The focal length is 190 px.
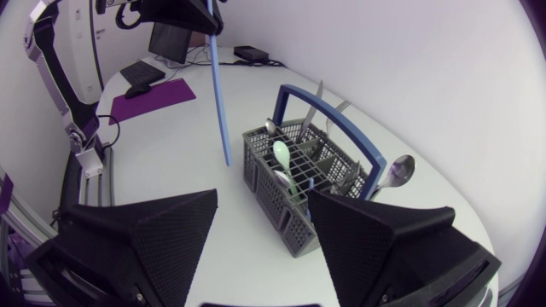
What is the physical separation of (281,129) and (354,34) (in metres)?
0.603

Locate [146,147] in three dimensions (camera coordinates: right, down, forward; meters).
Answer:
(-0.324, 0.009, 0.459)

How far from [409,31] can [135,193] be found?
0.933 meters

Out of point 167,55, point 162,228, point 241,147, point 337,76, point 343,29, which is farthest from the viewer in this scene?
point 167,55

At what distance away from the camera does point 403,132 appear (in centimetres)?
60.6

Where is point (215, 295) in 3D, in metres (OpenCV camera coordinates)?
(-0.077, 0.235, 0.225)

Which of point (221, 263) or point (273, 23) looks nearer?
point (221, 263)

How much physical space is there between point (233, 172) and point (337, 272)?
375 mm

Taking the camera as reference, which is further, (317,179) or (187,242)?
(317,179)

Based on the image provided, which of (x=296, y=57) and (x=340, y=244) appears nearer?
(x=340, y=244)

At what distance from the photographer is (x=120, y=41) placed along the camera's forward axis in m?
1.645

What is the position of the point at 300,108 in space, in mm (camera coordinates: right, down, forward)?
(129, -127, 686)

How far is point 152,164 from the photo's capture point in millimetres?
417

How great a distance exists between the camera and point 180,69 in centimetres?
93.4

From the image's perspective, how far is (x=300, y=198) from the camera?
0.259 metres

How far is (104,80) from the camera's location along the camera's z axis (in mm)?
1825

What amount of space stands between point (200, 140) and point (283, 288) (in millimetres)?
407

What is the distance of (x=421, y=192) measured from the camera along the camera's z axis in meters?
0.414

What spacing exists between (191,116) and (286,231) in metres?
0.464

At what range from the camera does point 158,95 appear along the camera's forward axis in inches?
26.99

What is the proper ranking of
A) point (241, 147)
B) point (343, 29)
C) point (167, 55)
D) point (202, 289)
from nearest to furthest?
point (202, 289), point (241, 147), point (343, 29), point (167, 55)

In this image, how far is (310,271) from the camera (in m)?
0.270

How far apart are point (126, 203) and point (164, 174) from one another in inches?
4.52
